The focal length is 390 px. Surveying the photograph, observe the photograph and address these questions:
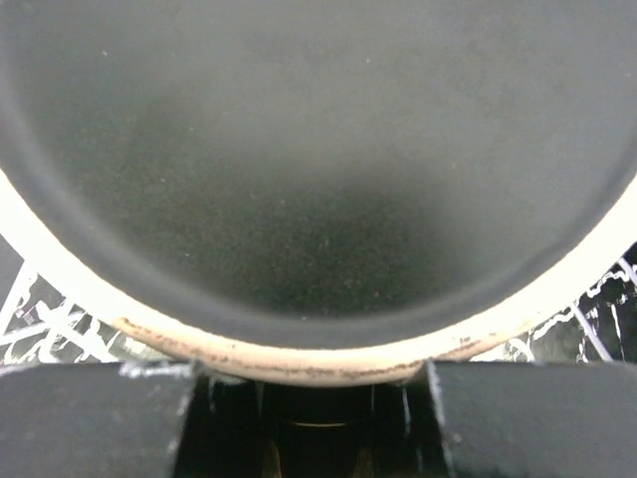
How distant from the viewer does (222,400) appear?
0.04 metres

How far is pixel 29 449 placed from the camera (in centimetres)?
3.0

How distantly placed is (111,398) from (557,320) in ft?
0.74

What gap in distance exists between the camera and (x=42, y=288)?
21.9 cm

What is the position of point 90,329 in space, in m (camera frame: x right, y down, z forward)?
(-0.133, 0.049, 0.221)

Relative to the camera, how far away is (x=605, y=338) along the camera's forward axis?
20.4 cm

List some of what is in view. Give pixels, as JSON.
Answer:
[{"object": "mug", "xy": [318, 179]}]

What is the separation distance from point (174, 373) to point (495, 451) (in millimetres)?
27

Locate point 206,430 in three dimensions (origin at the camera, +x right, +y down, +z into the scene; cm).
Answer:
(-1.1, 1.8, 3.8)

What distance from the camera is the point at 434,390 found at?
32 mm

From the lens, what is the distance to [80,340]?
0.22 meters

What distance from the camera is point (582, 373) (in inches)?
1.30

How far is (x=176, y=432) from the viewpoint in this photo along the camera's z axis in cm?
3.1
